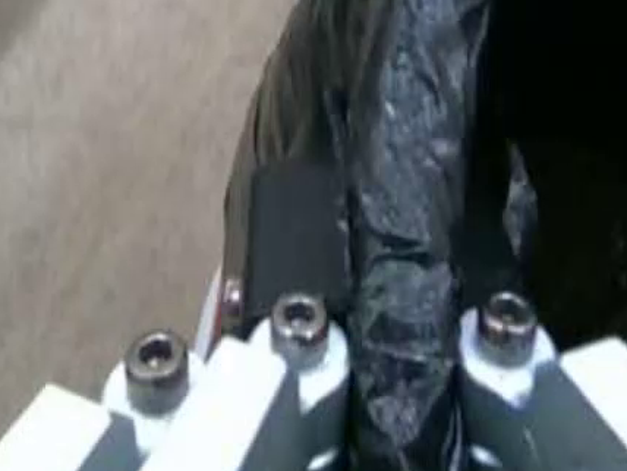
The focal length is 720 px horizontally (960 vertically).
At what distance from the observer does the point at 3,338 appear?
451 millimetres

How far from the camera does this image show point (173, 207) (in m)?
0.498

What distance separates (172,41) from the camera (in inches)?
21.66

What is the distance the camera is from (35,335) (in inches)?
17.88

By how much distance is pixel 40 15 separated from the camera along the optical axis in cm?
54.4

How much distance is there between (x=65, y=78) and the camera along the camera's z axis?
1.727 feet

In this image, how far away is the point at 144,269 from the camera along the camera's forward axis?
47.9cm

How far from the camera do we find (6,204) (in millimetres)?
484
